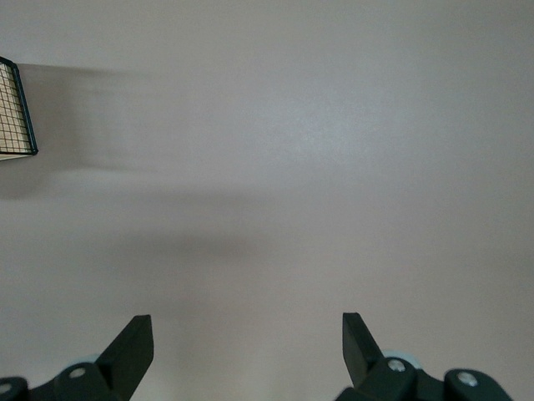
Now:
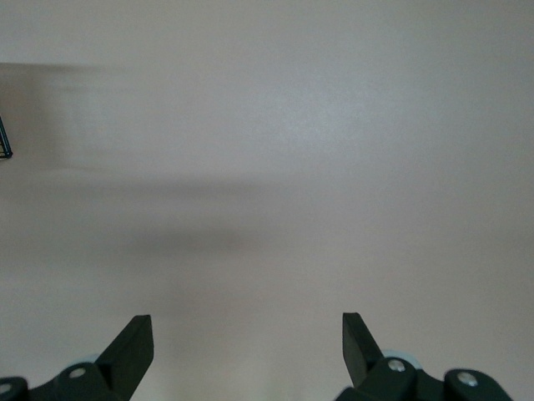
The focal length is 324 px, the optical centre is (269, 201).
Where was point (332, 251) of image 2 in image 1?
[341, 258]
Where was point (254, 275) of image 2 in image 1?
[265, 279]
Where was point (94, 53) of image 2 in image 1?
[124, 60]
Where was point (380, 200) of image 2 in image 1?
[390, 212]
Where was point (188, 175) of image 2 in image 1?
[206, 179]
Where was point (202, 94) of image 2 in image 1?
[224, 103]
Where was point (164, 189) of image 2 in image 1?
[182, 191]
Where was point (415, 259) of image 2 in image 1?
[420, 270]
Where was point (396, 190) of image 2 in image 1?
[405, 202]
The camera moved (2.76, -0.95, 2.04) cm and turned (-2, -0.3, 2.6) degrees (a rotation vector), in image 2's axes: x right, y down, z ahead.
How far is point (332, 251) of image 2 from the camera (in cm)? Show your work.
Same point in image 1: (341, 258)
Lens distortion: small
Without the rotation = (341, 258) rotated by (2, 0.3, -2.6) degrees = (345, 243)
Disparity in x = 345 − 332 = 13 px
Pixels from centre = 345 − 269 = 76 px
Depth = (focal length × move right − pixels from centre × move ahead) ÷ disparity = (324 × 2.76 − 76 × 2.04) ÷ 13 = (894.24 − 155.04) ÷ 13 = 739.2 ÷ 13 = 56.9 cm
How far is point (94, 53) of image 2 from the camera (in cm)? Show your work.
Same point in image 1: (124, 60)
Lens distortion: small
Without the rotation = (124, 60) rotated by (2, 0.3, -2.6) degrees = (117, 54)
Disparity in x = 117 − 94 = 23 px
Pixels from centre = 117 − 269 = -152 px
Depth = (focal length × move right − pixels from centre × move ahead) ÷ disparity = (324 × 2.76 − (-152) × 2.04) ÷ 23 = (894.24 − (-310.08)) ÷ 23 = 1204.32 ÷ 23 = 52.4 cm
